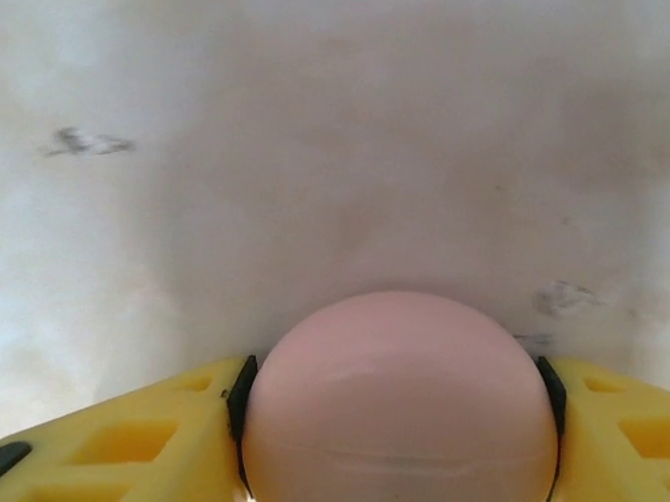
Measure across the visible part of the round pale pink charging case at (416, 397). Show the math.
Physical span ~ 4.5 cm
Endpoints: (249, 397), (548, 397)
Apparent span = 548 - 249 = 299 px
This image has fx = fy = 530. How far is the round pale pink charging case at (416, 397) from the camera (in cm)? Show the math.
Depth = focal length * physical span / apparent span = 530 * 4.5 / 299 = 8.0 cm
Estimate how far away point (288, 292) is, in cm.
9.0
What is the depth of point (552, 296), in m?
0.089
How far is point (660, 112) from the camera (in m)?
0.079
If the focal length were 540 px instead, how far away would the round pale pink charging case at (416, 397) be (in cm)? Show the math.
Depth = focal length * physical span / apparent span = 540 * 4.5 / 299 = 8.1 cm
